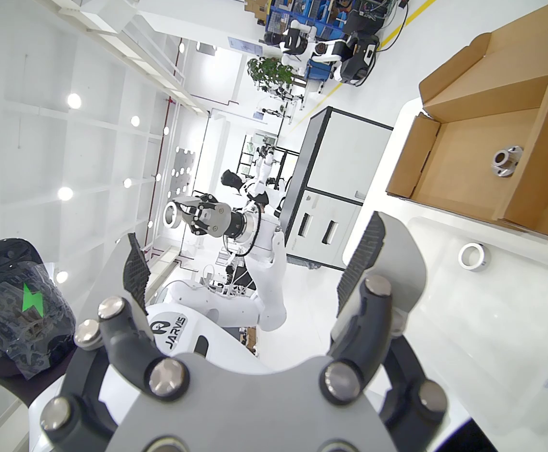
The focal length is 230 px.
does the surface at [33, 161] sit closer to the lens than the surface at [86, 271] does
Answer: Yep
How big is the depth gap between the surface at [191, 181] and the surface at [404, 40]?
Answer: 12.9 ft
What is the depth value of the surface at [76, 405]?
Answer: 0.2 ft
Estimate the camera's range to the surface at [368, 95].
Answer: 9.7 ft
